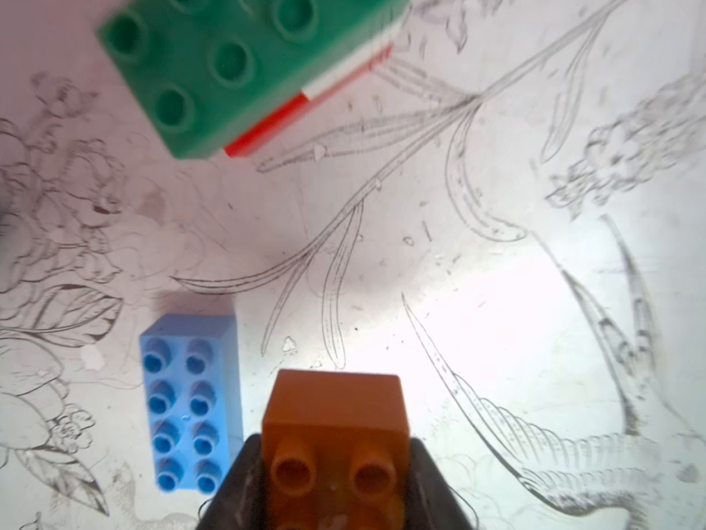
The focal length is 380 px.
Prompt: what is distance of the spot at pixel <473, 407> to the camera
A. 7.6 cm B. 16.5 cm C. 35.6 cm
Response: B

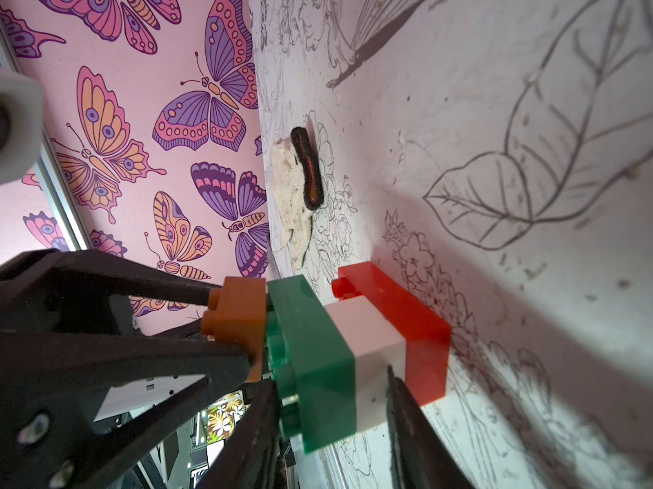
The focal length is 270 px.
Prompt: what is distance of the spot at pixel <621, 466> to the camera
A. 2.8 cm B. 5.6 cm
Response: B

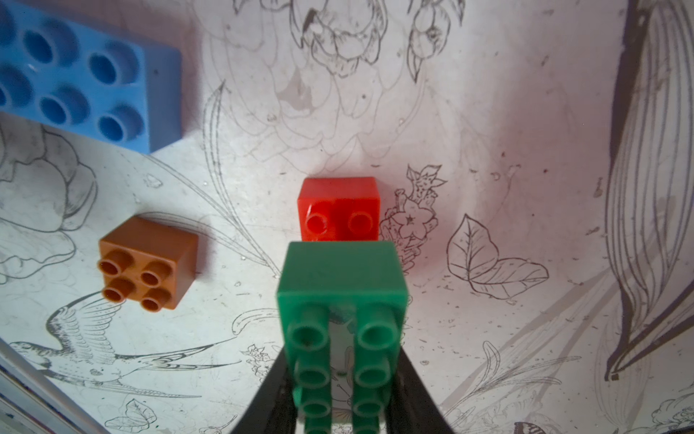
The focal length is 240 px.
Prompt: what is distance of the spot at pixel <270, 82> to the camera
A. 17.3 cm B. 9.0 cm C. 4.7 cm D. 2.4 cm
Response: B

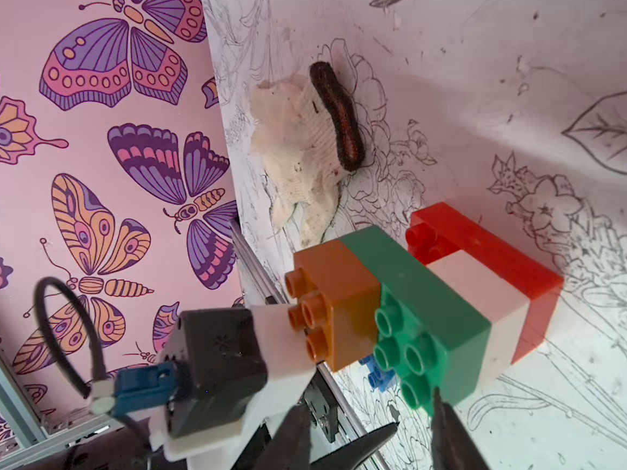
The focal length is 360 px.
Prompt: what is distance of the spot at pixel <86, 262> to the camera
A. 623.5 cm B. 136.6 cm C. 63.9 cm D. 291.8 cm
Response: C

